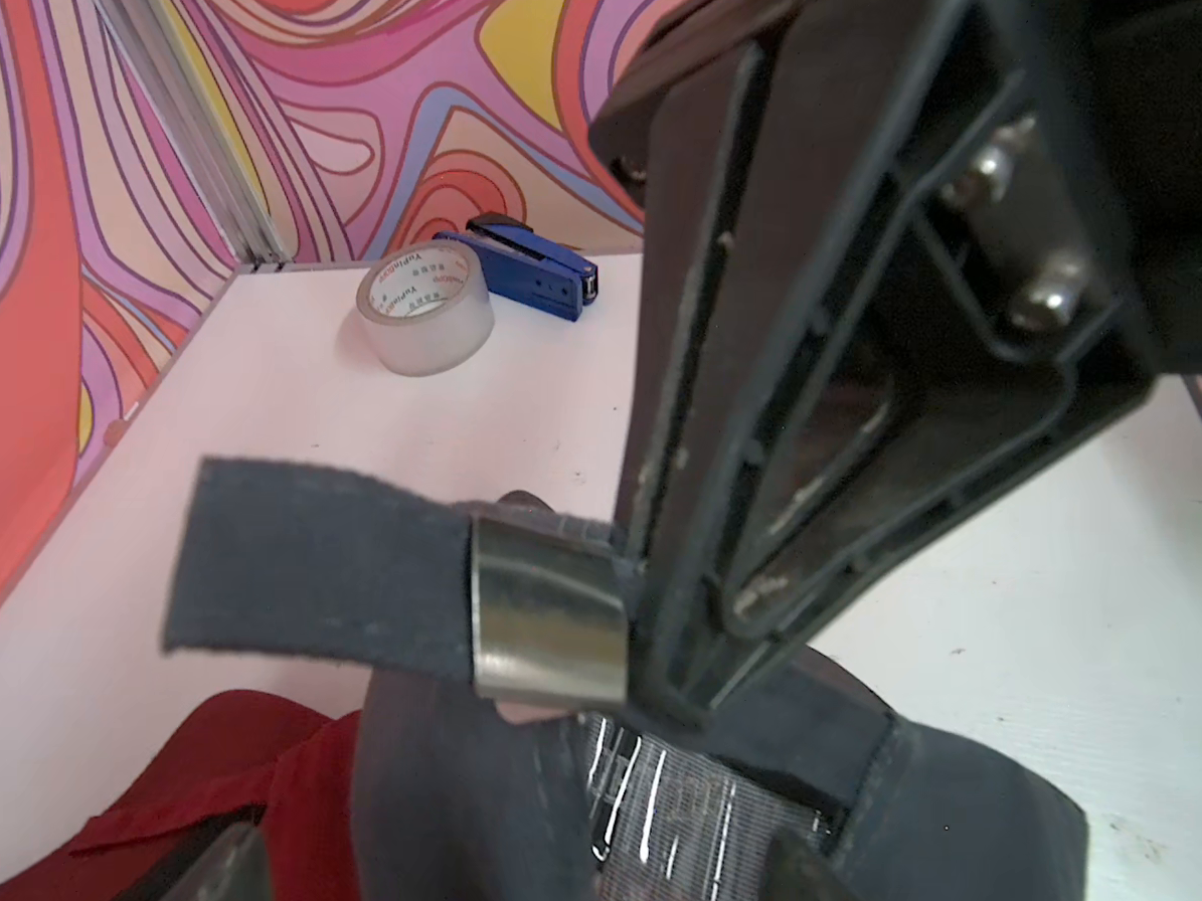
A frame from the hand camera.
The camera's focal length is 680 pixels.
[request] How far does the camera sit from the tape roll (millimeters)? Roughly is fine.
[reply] 532
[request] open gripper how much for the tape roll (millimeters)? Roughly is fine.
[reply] 94
